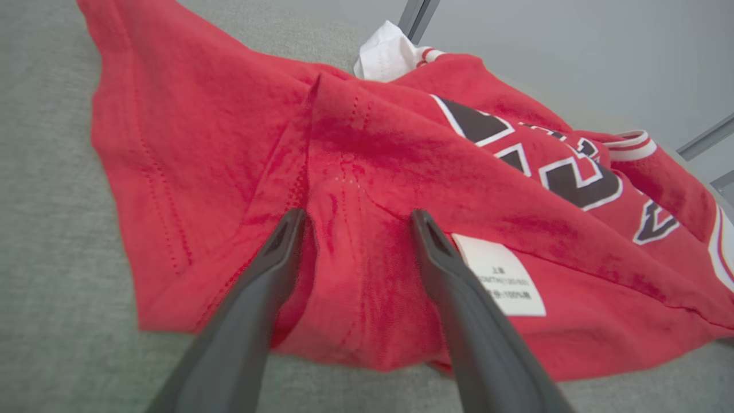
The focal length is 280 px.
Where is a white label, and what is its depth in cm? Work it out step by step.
Location: (490, 260)
Edges: (474, 238), (532, 315)
Size in pixels = √((532 − 474)² + (315 − 238)²) = 96 px
Actual size ≈ 3.3 cm
Depth = focal length × actual size / size in pixels = 280 × 3.3 / 96 = 9.6 cm
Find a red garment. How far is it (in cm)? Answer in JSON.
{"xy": [243, 135], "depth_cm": 10.8}
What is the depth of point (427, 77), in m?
0.148
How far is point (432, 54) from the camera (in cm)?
16.8
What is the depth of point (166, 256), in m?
0.089
